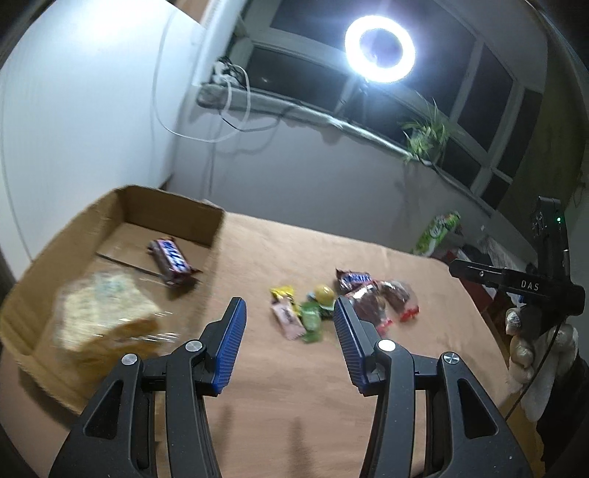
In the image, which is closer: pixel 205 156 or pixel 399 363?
pixel 399 363

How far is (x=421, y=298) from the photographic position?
14.48 inches

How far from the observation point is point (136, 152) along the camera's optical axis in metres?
0.391

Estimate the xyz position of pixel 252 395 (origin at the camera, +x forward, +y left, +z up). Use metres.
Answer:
(0.167, 0.034, -0.134)

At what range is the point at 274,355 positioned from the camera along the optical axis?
8.20 inches

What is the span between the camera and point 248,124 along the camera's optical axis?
2.082 feet

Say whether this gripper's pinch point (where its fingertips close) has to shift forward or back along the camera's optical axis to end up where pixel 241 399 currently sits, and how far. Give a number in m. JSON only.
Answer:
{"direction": "forward", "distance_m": 0.030}

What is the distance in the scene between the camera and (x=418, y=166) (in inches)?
29.56

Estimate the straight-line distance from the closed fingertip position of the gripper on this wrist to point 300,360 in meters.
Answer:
0.118

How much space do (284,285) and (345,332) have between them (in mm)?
204

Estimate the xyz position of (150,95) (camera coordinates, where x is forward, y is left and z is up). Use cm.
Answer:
(34.7, 30.9, 32.7)

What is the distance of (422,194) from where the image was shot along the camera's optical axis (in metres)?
0.830

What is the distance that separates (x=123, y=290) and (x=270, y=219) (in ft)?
2.387

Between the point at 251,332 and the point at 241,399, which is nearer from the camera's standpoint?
the point at 241,399

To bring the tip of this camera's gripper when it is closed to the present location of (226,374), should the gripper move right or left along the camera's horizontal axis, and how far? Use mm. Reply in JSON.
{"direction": "left", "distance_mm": 24}

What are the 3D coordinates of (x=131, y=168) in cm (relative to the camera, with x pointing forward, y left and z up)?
(39.1, 35.5, 16.9)

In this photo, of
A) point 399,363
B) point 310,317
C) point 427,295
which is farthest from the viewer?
point 427,295

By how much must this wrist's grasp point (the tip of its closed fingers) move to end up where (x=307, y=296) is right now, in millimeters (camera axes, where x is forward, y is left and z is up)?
(158, -21, -33)

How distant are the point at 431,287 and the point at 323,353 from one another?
0.318 m

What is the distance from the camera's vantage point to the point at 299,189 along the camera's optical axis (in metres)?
0.786

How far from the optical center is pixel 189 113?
0.584 meters

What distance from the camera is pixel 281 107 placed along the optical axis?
2.000 feet

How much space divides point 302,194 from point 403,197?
1.386ft

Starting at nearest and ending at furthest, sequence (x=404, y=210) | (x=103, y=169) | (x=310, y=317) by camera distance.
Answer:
(x=310, y=317) → (x=103, y=169) → (x=404, y=210)

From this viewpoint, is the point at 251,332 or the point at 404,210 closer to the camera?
the point at 251,332

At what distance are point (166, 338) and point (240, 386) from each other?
3.49 inches

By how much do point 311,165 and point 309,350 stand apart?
64.0 cm
